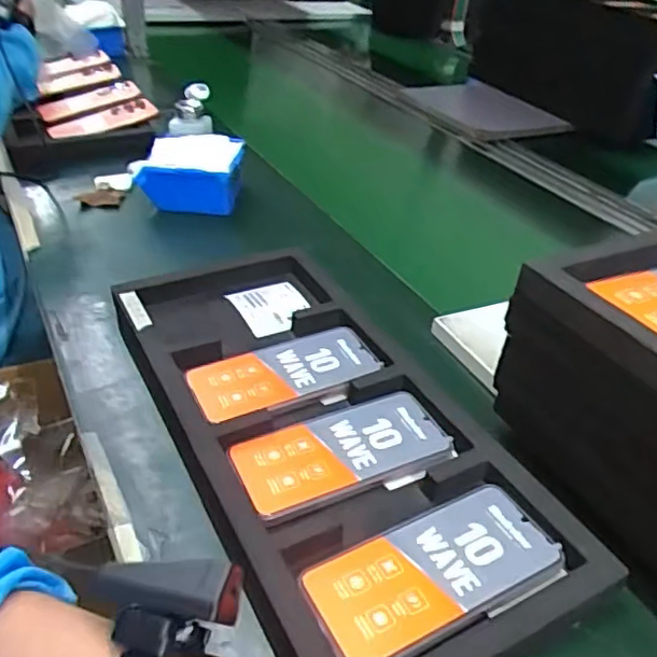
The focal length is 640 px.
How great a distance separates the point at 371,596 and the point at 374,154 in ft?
4.285

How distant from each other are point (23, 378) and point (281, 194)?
458 mm

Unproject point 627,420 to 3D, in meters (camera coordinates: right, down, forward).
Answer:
(0.200, 0.062, 0.430)

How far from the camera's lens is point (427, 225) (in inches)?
61.39

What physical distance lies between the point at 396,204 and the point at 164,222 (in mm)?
828

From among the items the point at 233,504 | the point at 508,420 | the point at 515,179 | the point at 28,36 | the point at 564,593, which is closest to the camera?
the point at 564,593

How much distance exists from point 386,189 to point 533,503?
4.010 feet

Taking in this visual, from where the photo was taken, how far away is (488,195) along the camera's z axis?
4.542 ft

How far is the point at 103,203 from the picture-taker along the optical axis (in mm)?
882

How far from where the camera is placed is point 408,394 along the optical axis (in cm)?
57.2

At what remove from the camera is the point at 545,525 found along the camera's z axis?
0.460 m

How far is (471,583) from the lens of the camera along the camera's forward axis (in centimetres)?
42.4

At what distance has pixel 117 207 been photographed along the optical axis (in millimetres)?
886

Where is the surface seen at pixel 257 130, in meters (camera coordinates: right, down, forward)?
(-0.179, -0.501, 1.628)

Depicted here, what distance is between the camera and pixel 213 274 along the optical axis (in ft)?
2.309

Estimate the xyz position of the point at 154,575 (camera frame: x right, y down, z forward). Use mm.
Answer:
(-87, 124, 322)

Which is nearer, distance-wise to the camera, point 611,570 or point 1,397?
point 611,570

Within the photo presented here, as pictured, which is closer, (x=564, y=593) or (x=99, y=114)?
(x=564, y=593)

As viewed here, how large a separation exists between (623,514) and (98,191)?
0.757 m

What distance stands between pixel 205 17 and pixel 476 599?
1.821 metres

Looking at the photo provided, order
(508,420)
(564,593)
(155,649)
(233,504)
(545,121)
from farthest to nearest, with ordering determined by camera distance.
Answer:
1. (545,121)
2. (508,420)
3. (233,504)
4. (564,593)
5. (155,649)

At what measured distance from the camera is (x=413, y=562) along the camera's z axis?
1.427ft

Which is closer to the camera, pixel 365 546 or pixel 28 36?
pixel 365 546
